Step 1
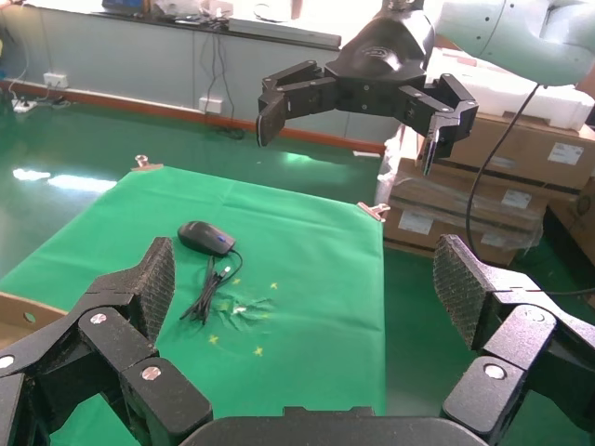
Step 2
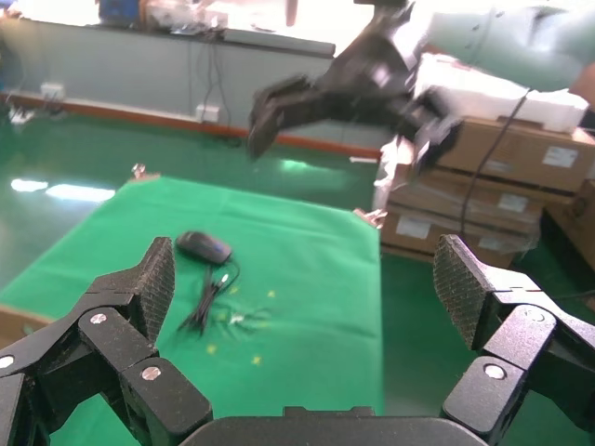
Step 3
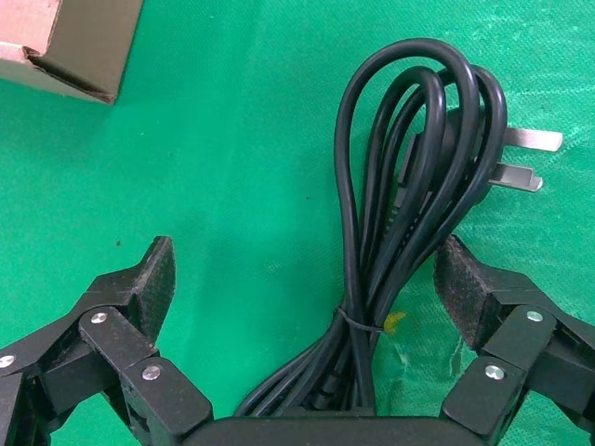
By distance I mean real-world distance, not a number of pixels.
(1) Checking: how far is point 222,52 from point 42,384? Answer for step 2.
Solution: about 292.2 cm
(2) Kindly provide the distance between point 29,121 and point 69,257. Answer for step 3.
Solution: about 8.7 cm
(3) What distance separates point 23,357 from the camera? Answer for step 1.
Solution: about 9.1 cm
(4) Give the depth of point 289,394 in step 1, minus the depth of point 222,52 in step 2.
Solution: -221.1 cm
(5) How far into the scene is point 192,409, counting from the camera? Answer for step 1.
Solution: about 7.6 cm
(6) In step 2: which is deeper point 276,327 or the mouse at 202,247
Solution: the mouse at 202,247
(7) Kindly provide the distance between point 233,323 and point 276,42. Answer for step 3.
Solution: about 14.2 cm
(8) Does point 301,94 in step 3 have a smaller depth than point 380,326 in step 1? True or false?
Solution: true
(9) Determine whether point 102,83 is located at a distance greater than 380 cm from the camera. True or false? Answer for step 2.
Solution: false
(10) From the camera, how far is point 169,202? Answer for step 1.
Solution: about 83.9 cm
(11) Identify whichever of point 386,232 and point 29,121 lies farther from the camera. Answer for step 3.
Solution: point 29,121
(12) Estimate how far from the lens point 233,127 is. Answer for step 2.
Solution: about 300.2 cm
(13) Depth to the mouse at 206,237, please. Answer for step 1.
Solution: about 71.1 cm
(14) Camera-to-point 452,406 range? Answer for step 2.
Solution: about 7.8 cm
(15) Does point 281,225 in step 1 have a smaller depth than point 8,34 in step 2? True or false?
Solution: true
